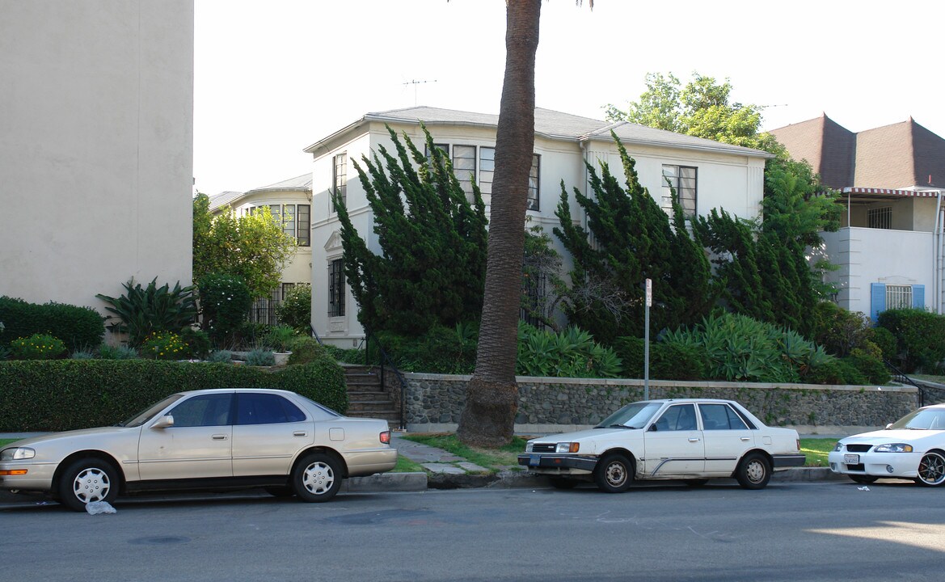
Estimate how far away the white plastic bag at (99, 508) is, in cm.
1079.7
